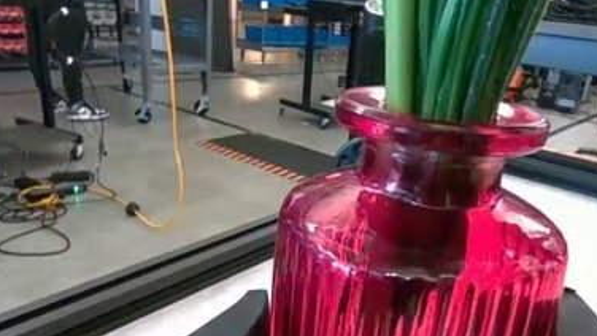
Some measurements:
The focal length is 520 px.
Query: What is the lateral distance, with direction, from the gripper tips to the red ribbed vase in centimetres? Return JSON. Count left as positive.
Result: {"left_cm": -0.4}
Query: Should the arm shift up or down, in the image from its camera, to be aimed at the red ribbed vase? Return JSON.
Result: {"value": "up"}
